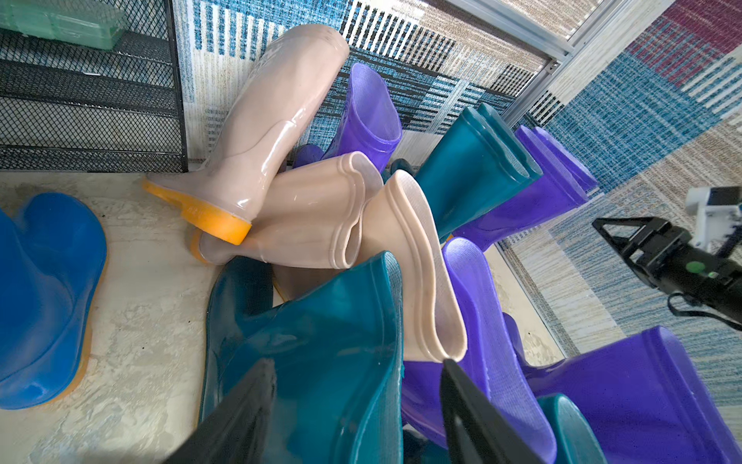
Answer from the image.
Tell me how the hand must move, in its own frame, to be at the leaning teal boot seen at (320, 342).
left 3.4 cm; down 10.8 cm; forward 10.4 cm

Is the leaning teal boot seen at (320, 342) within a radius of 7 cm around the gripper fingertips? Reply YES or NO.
NO

